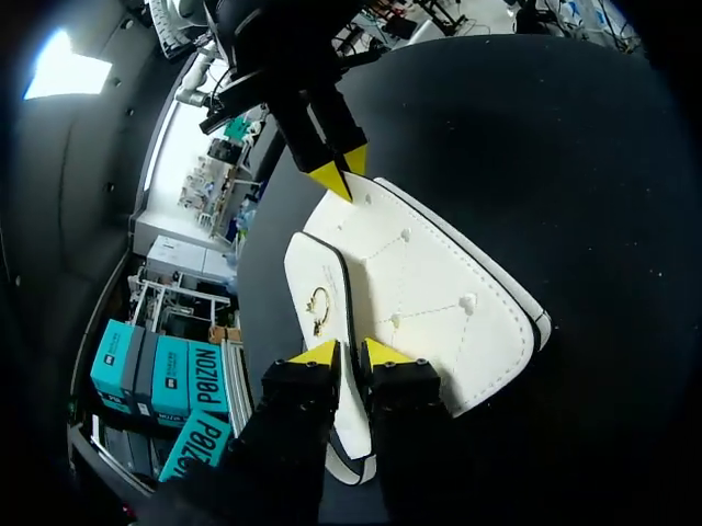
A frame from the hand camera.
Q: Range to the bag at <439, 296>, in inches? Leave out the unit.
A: 3.8
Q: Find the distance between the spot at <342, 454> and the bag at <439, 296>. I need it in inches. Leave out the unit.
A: 7.7
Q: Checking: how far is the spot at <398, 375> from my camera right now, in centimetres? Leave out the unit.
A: 7.6
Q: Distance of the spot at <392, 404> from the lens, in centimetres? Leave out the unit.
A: 6.6
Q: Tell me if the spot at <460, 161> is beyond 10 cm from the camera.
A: Yes
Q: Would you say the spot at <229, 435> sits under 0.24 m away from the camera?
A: No
